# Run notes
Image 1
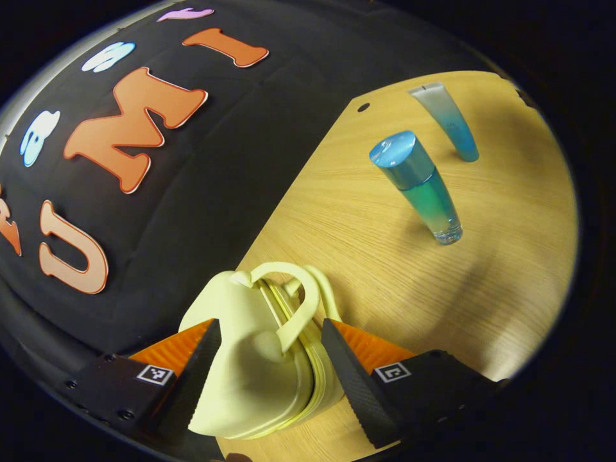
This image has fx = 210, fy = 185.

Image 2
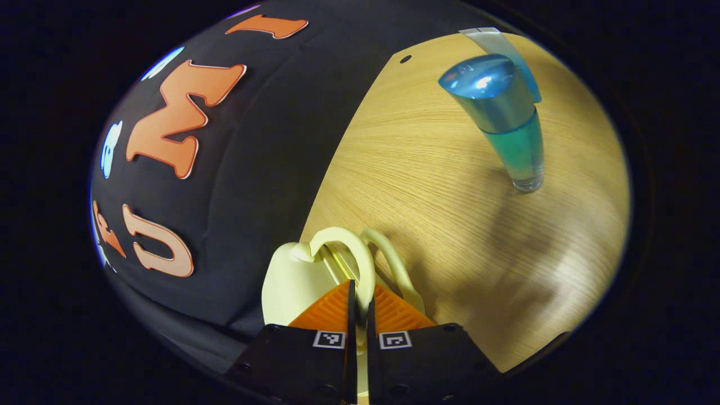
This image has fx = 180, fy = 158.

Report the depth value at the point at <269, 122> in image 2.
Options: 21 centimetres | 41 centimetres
41 centimetres
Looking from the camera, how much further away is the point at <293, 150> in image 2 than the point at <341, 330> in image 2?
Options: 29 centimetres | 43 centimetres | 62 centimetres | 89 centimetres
43 centimetres
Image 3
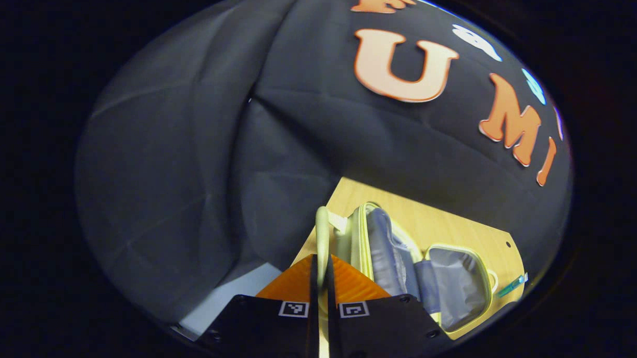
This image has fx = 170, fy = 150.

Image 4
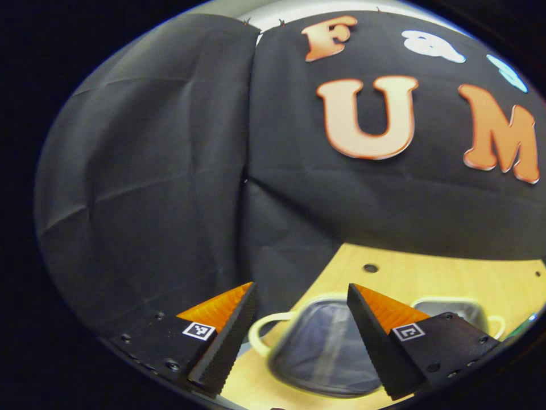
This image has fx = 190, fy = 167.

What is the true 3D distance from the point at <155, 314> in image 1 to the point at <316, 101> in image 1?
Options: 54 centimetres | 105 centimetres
105 centimetres
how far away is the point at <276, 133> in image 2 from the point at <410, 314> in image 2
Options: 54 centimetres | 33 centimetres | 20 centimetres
54 centimetres
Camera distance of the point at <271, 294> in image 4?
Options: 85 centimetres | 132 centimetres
85 centimetres
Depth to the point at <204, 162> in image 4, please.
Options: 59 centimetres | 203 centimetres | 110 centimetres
59 centimetres
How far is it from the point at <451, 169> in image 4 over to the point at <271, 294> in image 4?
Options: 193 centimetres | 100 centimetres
100 centimetres
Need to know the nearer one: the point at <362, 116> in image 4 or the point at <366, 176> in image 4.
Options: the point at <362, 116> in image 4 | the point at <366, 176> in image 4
the point at <362, 116> in image 4
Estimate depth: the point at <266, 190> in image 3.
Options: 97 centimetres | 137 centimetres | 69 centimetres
69 centimetres
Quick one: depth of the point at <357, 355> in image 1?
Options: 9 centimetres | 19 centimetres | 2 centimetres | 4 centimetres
9 centimetres
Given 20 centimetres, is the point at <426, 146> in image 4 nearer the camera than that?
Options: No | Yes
No
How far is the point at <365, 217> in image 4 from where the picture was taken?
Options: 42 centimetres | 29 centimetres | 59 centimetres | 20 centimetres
59 centimetres
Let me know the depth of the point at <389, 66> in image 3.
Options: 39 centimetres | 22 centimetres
39 centimetres
